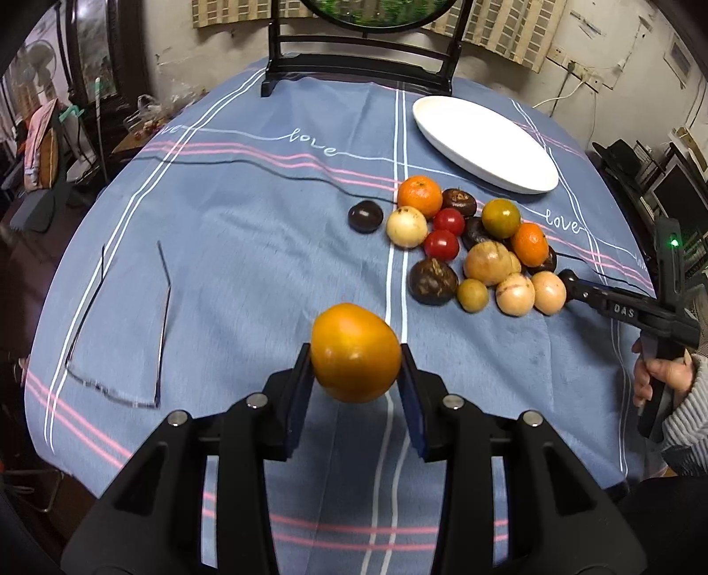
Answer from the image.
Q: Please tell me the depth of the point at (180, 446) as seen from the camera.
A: Estimated at 5.0 centimetres.
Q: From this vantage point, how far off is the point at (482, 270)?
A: Around 21.2 centimetres.
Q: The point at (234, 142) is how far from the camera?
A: It's roughly 29.6 centimetres from the lens.
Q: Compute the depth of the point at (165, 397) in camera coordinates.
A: Its depth is about 15.3 centimetres.
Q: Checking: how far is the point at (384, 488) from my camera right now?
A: The depth is 14.2 centimetres.
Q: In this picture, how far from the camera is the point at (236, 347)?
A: It's 18.0 centimetres away.
